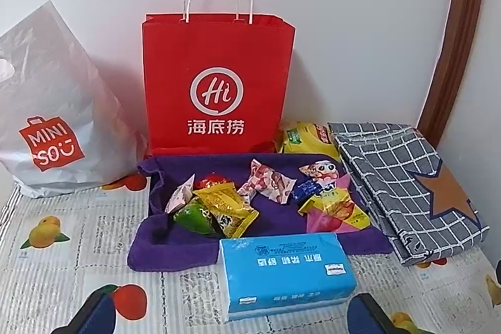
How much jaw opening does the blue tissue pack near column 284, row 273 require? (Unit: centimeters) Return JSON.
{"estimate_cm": 9.2}

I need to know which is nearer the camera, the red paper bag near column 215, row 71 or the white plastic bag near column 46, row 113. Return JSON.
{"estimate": "white plastic bag"}

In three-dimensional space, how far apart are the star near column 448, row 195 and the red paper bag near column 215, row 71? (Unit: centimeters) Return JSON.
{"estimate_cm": 50.8}

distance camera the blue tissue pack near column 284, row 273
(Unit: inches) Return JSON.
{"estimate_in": 13.2}

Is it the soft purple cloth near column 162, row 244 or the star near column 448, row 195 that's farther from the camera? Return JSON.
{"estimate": "star"}

